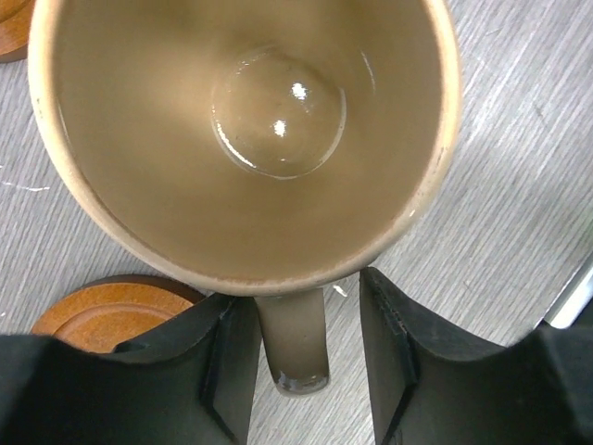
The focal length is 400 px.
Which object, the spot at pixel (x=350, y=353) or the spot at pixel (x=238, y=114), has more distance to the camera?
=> the spot at pixel (x=350, y=353)
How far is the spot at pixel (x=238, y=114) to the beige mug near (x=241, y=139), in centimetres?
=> roughly 1.0 cm
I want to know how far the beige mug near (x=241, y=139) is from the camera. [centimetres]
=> roughly 16.0 cm
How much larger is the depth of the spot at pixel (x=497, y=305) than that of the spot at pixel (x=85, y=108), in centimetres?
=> roughly 9.7 cm
